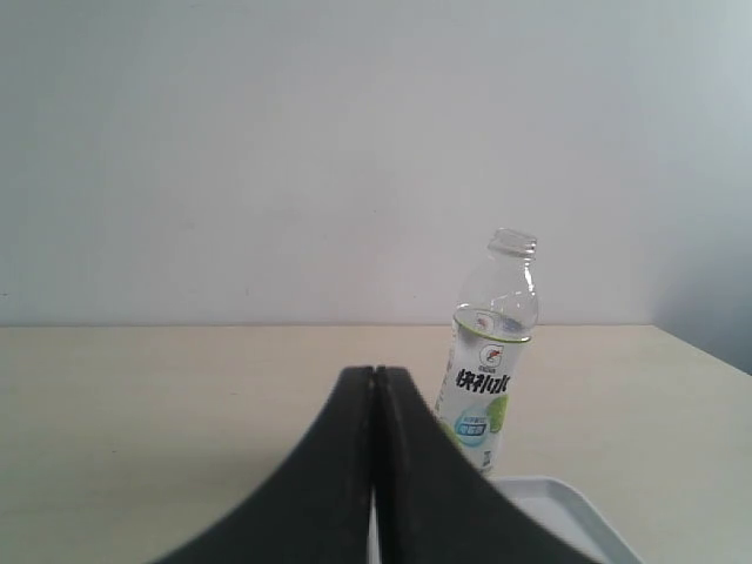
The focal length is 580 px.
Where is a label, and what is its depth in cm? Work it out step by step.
Location: (474, 396)
Opposite edges: (445, 380), (508, 397)
Size in pixels = √((508 − 445)² + (397 − 380)²) = 65 px
Real size ≈ 5.6 cm
Distance from the camera = focal length × real size / size in pixels = 580 × 5.6 / 65 = 50.0 cm
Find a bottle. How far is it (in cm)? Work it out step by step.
Location: (495, 320)
Opposite edges: (454, 338), (518, 357)
Size in pixels = √((518 − 454)² + (357 − 338)²) = 67 px
Real size ≈ 5.5 cm
Distance from the camera = focal length × real size / size in pixels = 580 × 5.5 / 67 = 47.6 cm
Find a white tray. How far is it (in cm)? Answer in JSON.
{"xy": [552, 502], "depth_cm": 51.9}
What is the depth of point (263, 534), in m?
0.063
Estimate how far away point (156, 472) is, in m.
0.447
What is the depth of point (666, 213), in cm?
92.5
